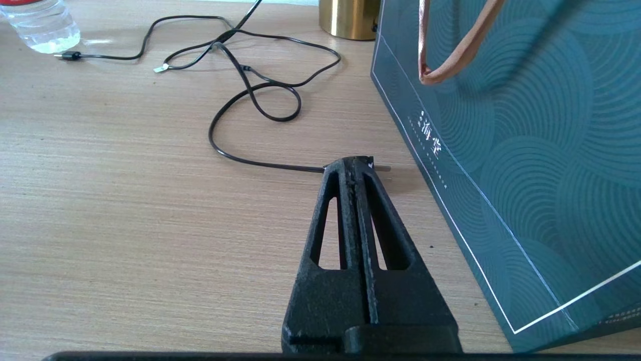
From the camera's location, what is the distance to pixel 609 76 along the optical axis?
12.4cm

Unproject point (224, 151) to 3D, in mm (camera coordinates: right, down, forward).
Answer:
(-94, -29, 312)

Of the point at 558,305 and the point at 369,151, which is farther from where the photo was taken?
the point at 369,151

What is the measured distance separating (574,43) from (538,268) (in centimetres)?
11.4

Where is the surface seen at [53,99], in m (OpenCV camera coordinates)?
(-0.309, -0.095, 0.369)

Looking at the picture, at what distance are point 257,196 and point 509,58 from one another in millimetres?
203

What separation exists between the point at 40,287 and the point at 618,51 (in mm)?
349

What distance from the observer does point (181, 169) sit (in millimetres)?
297

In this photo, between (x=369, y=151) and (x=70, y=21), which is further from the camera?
(x=70, y=21)

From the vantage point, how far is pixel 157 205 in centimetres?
27.0

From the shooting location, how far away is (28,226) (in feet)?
0.846

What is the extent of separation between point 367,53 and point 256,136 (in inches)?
7.78

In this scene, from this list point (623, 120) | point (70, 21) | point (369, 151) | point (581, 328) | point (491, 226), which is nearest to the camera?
point (623, 120)

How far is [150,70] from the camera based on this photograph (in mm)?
402

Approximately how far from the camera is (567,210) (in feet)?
0.497

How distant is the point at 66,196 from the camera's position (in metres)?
0.278

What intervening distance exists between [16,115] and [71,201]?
0.558ft

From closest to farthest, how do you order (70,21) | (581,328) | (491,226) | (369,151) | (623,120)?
(623,120) < (581,328) < (491,226) < (369,151) < (70,21)

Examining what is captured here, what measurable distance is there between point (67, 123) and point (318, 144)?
0.271 m

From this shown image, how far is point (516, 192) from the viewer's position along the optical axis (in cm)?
18.2

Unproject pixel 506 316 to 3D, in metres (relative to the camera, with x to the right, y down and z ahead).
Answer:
(0.120, 0.088, 0.207)

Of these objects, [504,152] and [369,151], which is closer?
[504,152]

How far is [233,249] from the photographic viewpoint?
0.243m
